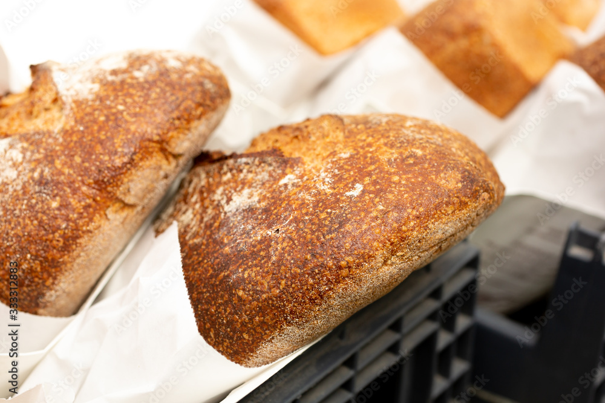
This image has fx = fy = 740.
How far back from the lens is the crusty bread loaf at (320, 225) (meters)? It's roughly 0.416 m from the lens.
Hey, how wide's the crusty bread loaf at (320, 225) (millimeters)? Close to 116 mm.
